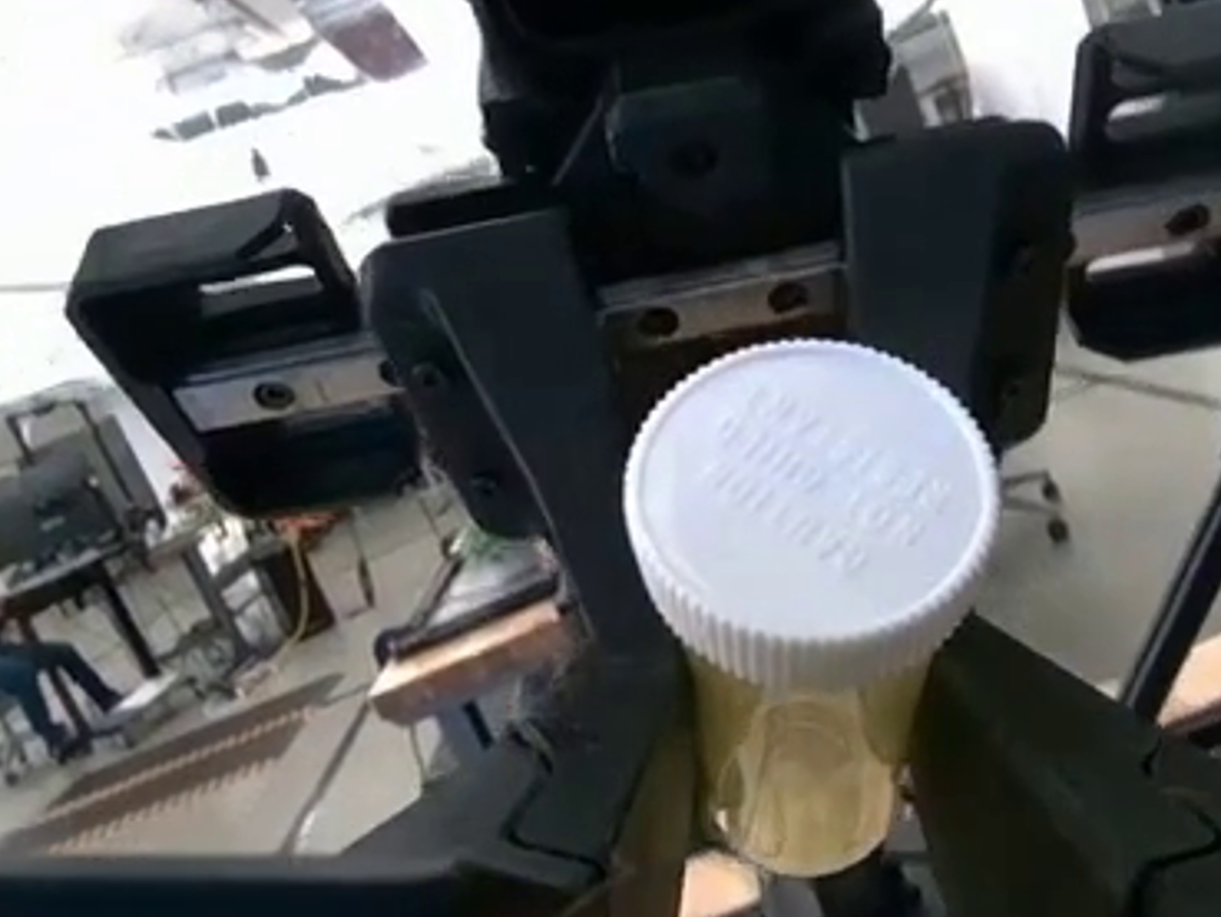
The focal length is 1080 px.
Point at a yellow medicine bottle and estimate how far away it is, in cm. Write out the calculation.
Pixel: (812, 481)
Edge pixels: (633, 542), (935, 651)
Size in the image = √((935 - 633)² + (651 - 542)²) = 321 px
Actual size ≈ 2.3 cm
Depth = focal length × actual size / size in the image = 1080 × 2.3 / 321 = 7.7 cm
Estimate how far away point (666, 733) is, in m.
0.077
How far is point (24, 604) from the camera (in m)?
4.956
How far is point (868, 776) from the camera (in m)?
0.096
